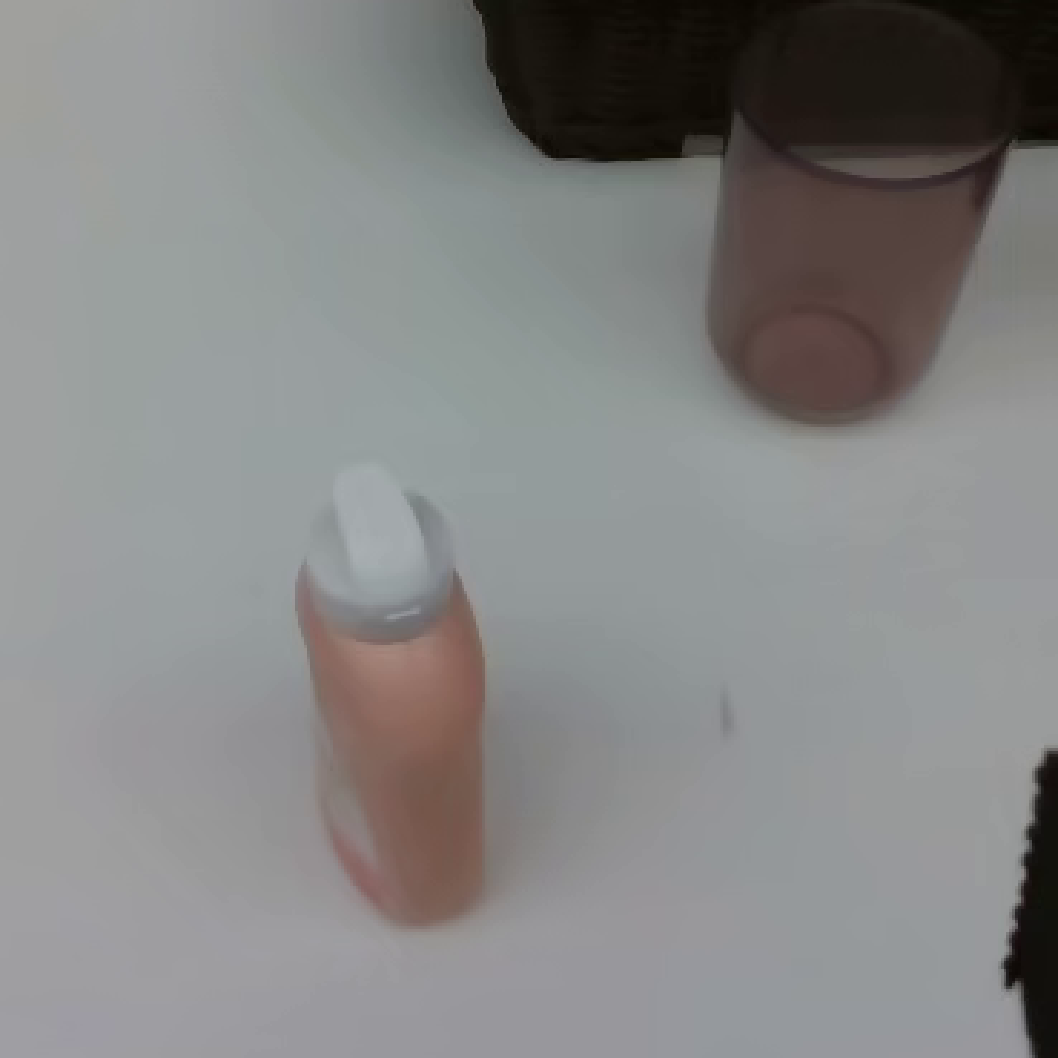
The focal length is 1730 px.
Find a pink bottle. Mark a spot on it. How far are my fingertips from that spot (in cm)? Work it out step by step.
Where the fingertips would meet: at (487, 814), depth ≈ 12.4 cm
Pink bottle: at (382, 609), depth ≈ 31.1 cm
Forward = object depth - fingertip depth = 31.1 - 12.4 = 18.7 cm
Right of the fingertips ≈ -1.4 cm
Down from the fingertips ≈ 0.9 cm
Distance = √(forward² + right² + down²) = √(18.7² + (-1.4)² + 0.9²) = 18.8 cm
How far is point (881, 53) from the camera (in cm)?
43.0
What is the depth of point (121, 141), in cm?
55.1
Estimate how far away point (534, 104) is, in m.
0.52
